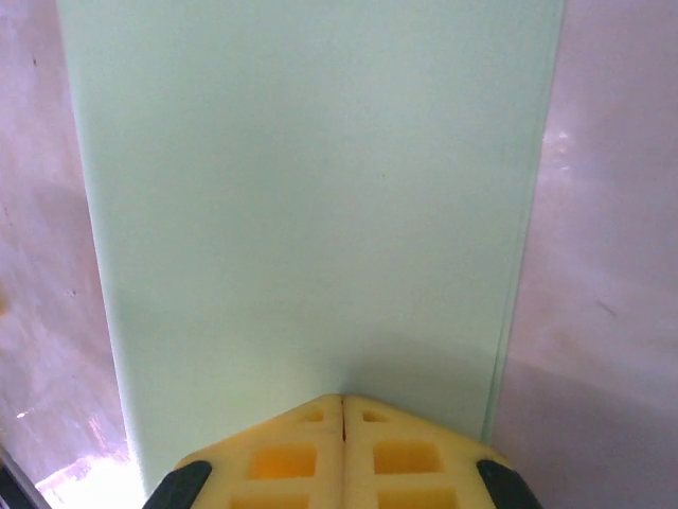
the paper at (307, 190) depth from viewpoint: 8cm
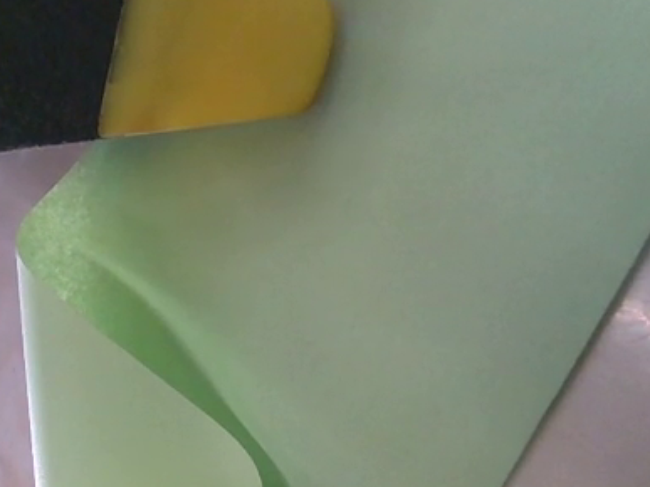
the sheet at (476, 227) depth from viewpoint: 9cm
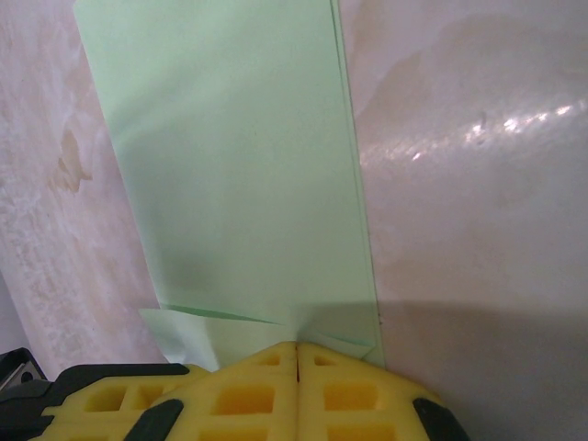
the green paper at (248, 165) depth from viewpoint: 9cm
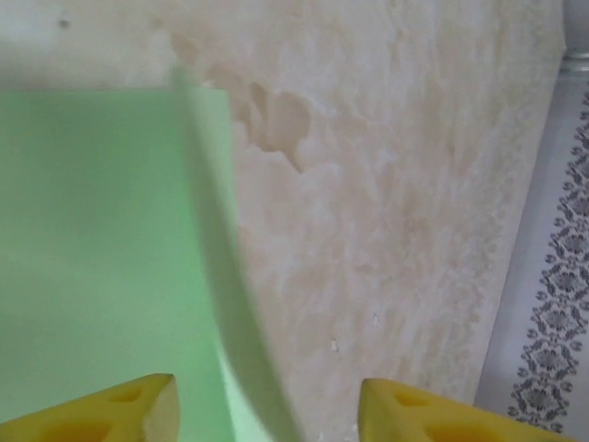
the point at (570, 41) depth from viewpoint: 72cm
